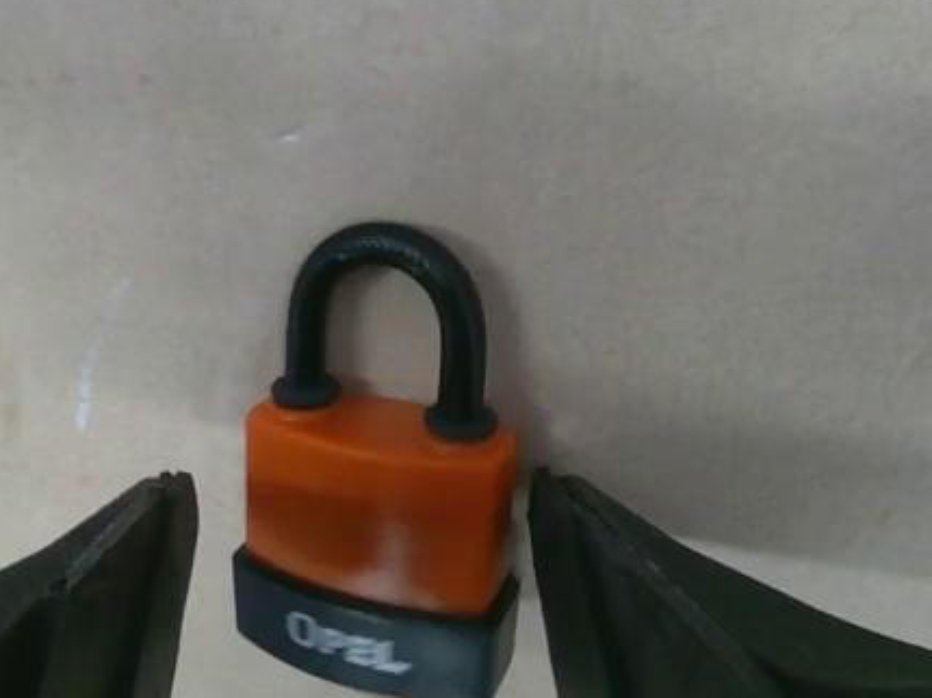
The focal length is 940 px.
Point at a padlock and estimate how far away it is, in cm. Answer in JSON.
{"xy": [376, 586], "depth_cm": 14.5}
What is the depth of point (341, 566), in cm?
14.6
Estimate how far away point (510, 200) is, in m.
0.14
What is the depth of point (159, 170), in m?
0.15
